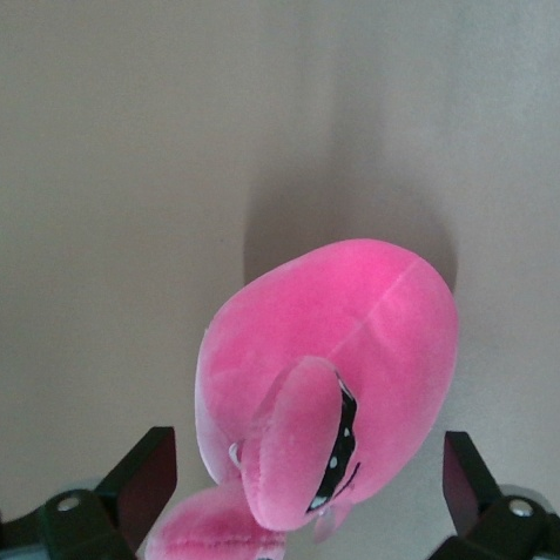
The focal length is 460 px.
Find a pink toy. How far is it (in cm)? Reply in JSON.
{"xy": [326, 363], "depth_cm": 17.3}
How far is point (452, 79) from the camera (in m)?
0.282
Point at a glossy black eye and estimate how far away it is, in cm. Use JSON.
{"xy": [344, 445], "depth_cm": 17.7}
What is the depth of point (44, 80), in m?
0.354
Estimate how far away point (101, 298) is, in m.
0.394
